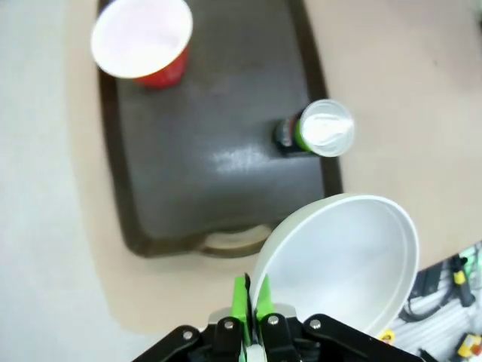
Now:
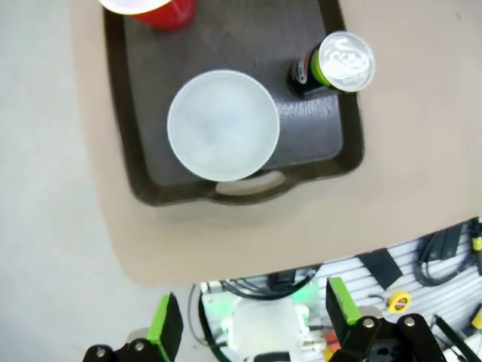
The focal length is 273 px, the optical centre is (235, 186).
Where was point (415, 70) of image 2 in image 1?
[394, 121]
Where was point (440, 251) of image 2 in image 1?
[421, 288]
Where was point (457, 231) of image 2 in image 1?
[438, 268]
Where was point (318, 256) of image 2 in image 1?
hidden
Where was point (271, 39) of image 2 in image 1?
[257, 100]
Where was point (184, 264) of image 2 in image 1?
[172, 312]
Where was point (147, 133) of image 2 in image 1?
[138, 189]
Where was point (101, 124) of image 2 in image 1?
[93, 177]
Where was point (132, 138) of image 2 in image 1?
[123, 193]
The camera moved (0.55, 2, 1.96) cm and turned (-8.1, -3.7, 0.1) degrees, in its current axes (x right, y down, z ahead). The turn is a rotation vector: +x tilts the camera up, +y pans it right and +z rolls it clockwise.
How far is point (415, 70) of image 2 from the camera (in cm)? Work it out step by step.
In image 1: (394, 121)
Lens distortion: too large to triangulate
Depth ≈ 32.8 cm
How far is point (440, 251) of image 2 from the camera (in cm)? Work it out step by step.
In image 1: (421, 288)
Lens distortion: too large to triangulate
Depth ≈ 46.7 cm
